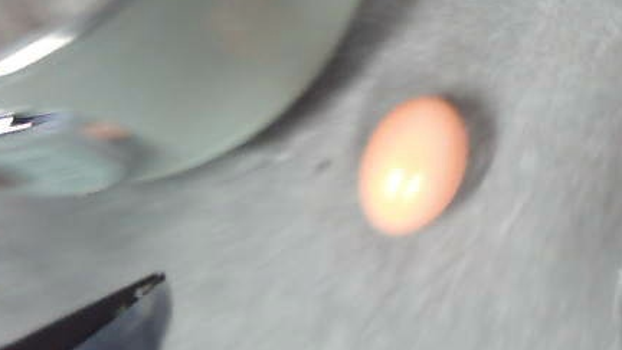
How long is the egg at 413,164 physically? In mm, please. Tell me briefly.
close to 62 millimetres
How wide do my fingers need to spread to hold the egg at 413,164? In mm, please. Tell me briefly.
Close to 43 millimetres.
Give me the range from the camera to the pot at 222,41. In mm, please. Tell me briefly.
230 millimetres from the camera.
